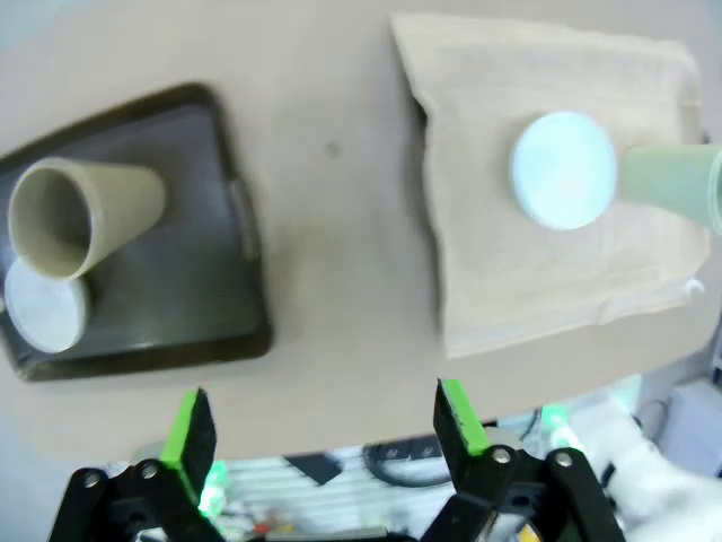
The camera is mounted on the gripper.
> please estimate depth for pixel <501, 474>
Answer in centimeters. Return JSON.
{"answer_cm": 9.1}
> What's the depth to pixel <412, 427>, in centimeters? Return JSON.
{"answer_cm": 49.0}
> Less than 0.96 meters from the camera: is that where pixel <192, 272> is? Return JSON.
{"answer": true}
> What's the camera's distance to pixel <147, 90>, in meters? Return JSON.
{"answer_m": 0.354}
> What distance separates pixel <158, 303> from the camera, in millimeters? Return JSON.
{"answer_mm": 418}
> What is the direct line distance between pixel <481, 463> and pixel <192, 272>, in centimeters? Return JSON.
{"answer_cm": 37.7}
